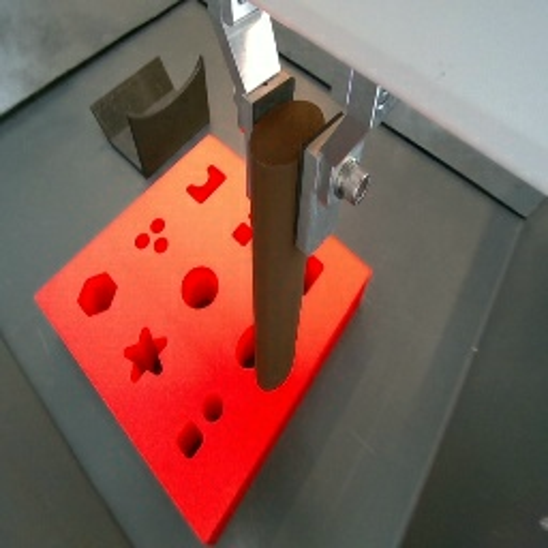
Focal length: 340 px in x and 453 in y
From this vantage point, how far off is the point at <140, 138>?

roughly 40.2 cm

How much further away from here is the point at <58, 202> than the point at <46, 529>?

roughly 18.2 cm

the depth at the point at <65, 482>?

roughly 27.0 cm

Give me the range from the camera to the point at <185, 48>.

roughly 57.2 cm

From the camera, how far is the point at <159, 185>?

roughly 36.3 cm

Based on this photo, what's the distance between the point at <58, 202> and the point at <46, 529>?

roughly 29.5 cm

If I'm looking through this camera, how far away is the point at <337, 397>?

roughly 32.1 cm

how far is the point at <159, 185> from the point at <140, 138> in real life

roughly 7.4 cm

